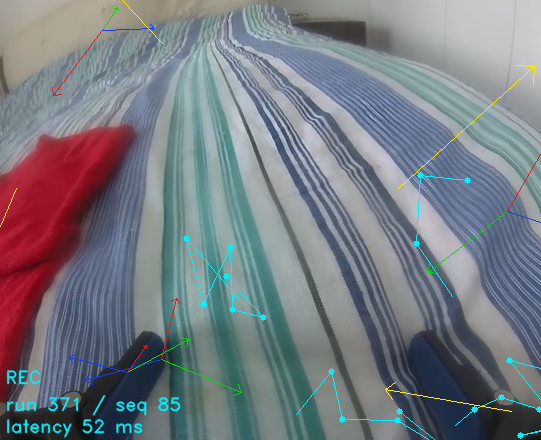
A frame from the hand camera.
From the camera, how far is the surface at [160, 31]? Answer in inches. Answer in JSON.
{"result_in": 44.9}
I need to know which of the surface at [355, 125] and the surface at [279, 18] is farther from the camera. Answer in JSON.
{"result": "surface at [279, 18]"}
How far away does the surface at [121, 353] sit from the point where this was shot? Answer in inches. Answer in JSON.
{"result_in": 3.9}
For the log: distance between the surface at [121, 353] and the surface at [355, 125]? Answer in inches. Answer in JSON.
{"result_in": 7.4}
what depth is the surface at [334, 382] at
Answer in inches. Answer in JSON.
{"result_in": 3.3}
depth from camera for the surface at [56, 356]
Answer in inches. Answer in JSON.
{"result_in": 3.9}
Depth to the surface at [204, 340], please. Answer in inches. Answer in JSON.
{"result_in": 3.9}
